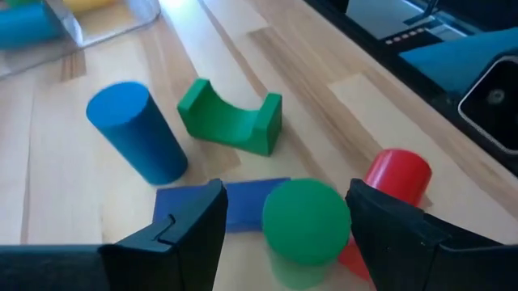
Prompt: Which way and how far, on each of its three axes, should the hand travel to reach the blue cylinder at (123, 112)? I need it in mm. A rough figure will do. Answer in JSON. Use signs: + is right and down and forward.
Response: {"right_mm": -72, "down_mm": -30, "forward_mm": 19}

